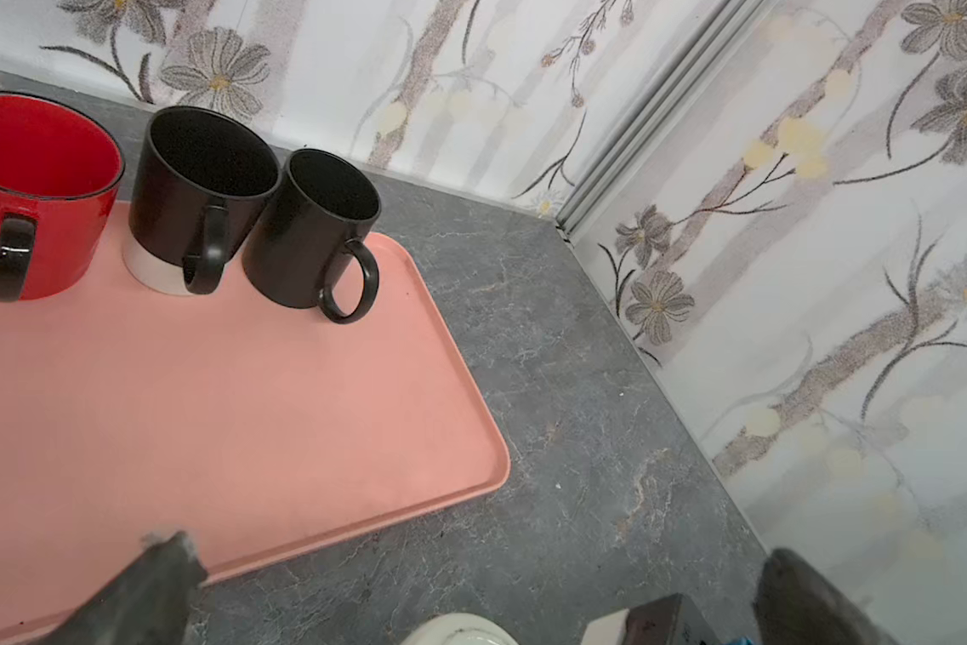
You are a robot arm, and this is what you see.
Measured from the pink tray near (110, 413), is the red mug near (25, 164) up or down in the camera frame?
up
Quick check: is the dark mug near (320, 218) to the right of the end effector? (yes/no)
No
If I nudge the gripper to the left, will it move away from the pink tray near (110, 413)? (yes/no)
No
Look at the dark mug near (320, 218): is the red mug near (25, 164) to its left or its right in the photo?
left
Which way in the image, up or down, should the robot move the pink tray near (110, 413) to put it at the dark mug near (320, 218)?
up
